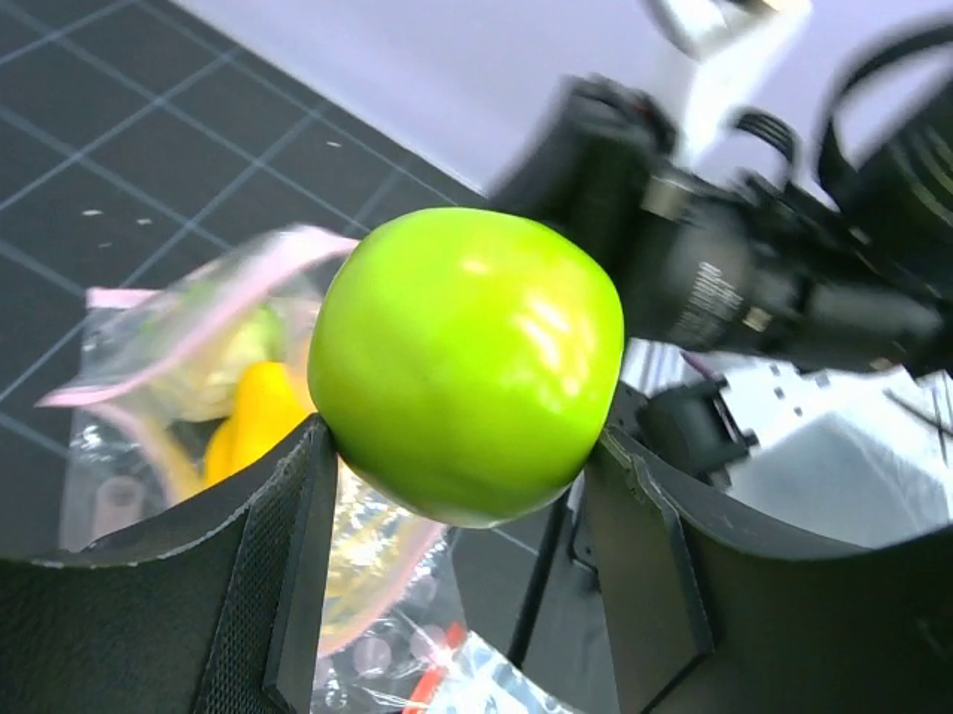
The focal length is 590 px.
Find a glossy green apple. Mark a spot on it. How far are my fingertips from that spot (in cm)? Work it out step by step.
Where the fingertips would meet: at (464, 431), depth ≈ 14.9 cm
Glossy green apple: at (465, 360), depth ≈ 12.0 cm
Ahead = object depth - fingertip depth = 12.0 - 14.9 = -2.9 cm
Right of the fingertips ≈ 0.1 cm
Down from the fingertips ≈ -1.8 cm
Straight-line distance = sqrt(ahead^2 + right^2 + down^2) = sqrt((-2.9)^2 + 0.1^2 + (-1.8)^2) = 3.4 cm
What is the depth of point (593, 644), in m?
0.466
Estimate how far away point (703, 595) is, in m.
0.074
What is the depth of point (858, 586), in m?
0.048
